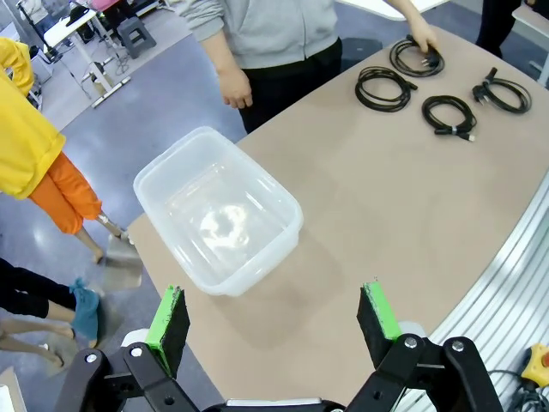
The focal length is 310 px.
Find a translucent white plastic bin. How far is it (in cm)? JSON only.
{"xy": [227, 221], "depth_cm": 63.9}
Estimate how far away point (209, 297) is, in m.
0.571
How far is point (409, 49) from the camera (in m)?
0.824
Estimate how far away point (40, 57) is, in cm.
365.0
